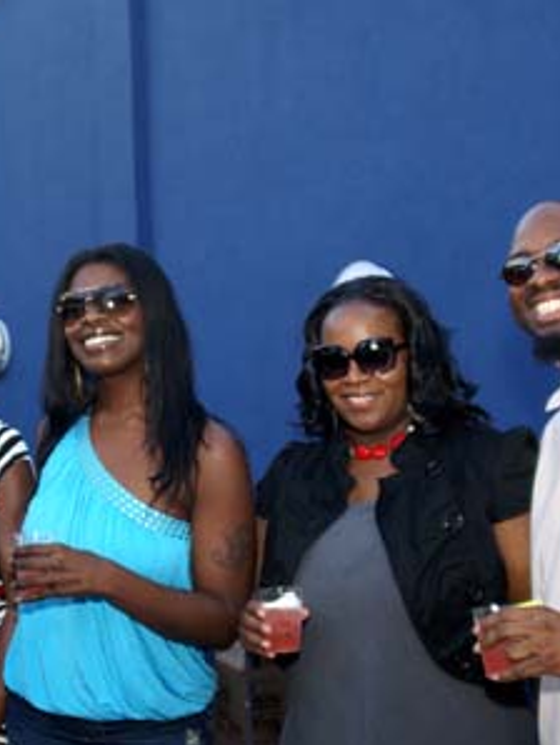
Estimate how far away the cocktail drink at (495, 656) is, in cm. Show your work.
Edge pixels: (532, 598), (492, 679)
Actual size ≈ 12.1 cm
Apparent size = √((532 − 492)² + (679 − 598)²) = 90 px
Focal length ≈ 1250 px
Distance = focal length × actual size ÷ apparent size = 1250 × 12.1 ÷ 90 = 168.1 cm
